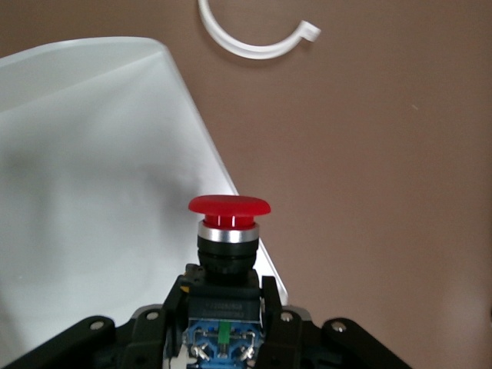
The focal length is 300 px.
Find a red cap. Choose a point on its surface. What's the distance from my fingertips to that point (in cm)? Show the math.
Where the fingertips would meet: at (228, 294), depth ≈ 16.4 cm
Red cap: at (227, 211), depth ≈ 13.4 cm
Ahead = object depth - fingertip depth = 13.4 - 16.4 = -3.0 cm
Right of the fingertips ≈ 0.2 cm
Down from the fingertips ≈ -4.8 cm
Distance = √(ahead² + right² + down²) = √((-3.0)² + 0.2² + (-4.8)²) = 5.7 cm
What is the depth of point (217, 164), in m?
0.264
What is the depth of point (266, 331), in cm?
12.4
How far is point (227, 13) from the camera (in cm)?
41.2
